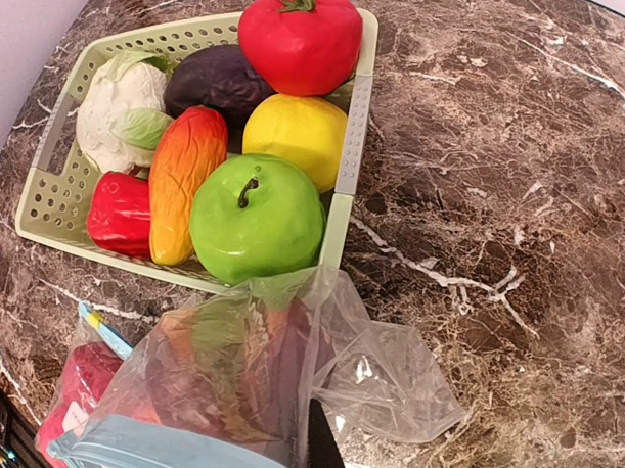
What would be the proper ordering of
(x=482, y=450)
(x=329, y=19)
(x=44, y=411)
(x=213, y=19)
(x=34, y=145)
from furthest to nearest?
1. (x=34, y=145)
2. (x=44, y=411)
3. (x=213, y=19)
4. (x=482, y=450)
5. (x=329, y=19)

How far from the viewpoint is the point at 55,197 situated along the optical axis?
0.276 m

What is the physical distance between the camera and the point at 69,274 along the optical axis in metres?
0.314

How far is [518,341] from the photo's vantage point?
0.720ft

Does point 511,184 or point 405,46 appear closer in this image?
point 511,184

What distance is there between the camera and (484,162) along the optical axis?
25.4 cm

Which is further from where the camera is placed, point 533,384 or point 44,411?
point 44,411

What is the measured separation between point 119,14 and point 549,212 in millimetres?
608

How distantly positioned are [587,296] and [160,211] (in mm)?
314

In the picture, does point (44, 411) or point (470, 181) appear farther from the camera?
point (44, 411)

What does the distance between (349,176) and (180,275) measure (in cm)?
11.2

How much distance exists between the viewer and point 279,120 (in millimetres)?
211

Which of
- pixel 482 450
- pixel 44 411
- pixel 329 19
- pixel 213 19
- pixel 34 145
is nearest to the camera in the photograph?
pixel 329 19

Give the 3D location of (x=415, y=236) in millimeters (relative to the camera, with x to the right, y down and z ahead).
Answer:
(77, 2, 253)

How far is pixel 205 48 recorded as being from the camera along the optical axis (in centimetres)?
25.1

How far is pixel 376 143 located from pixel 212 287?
174 mm

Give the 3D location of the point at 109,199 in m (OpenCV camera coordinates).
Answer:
(-0.153, -0.026, 0.234)

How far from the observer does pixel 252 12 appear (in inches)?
7.12

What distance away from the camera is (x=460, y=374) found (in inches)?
8.79

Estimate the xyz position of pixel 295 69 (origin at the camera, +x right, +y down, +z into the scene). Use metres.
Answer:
(-0.009, -0.091, 0.180)

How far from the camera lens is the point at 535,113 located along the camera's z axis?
253 mm

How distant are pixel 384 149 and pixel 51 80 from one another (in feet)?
1.728

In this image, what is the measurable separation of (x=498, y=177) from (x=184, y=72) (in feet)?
0.855
